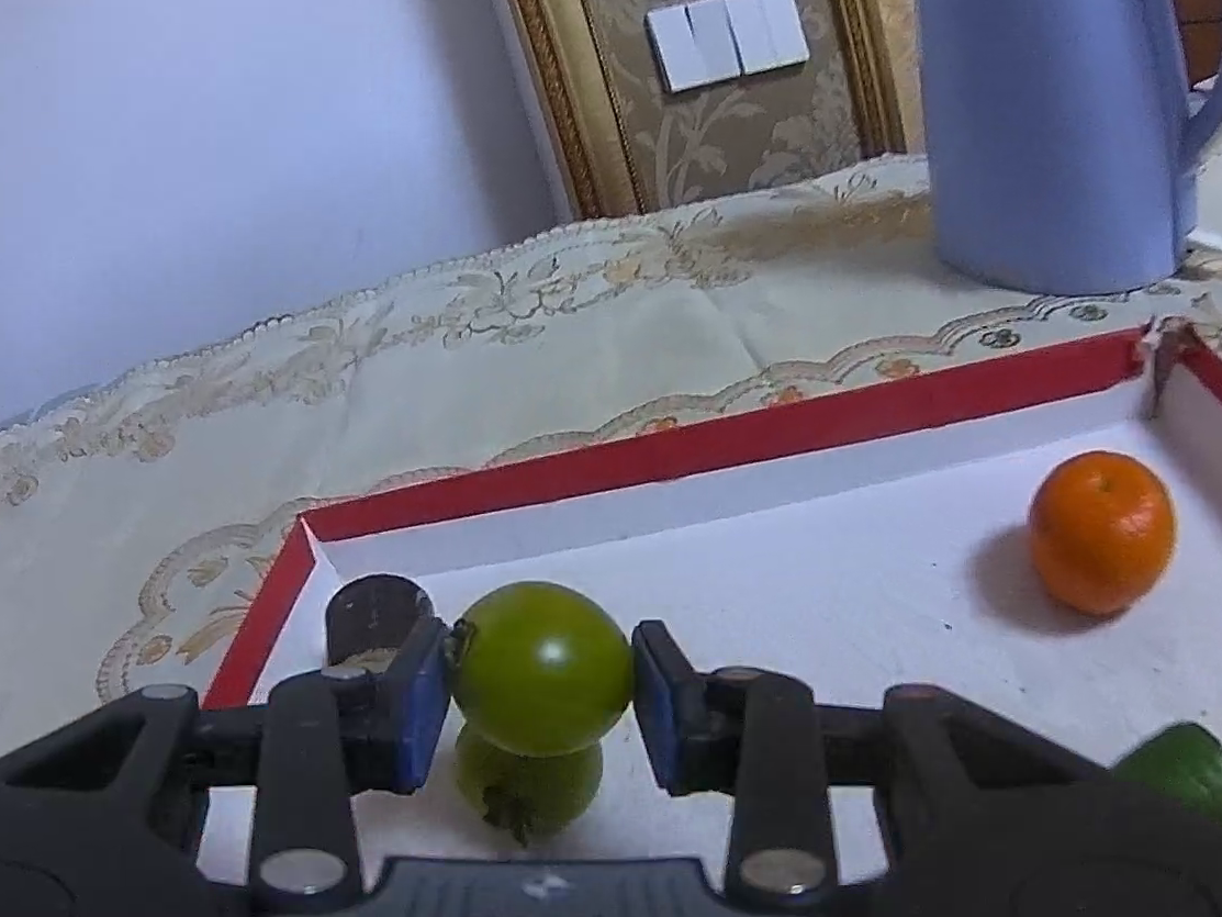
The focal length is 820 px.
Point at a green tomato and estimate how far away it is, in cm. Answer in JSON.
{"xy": [540, 667], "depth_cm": 12.9}
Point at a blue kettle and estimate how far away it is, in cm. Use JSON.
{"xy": [1064, 136], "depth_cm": 29.5}
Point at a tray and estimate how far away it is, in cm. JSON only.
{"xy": [844, 538], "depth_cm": 23.7}
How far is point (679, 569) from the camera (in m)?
0.25
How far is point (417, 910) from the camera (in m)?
0.06
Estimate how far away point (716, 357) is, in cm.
36.9
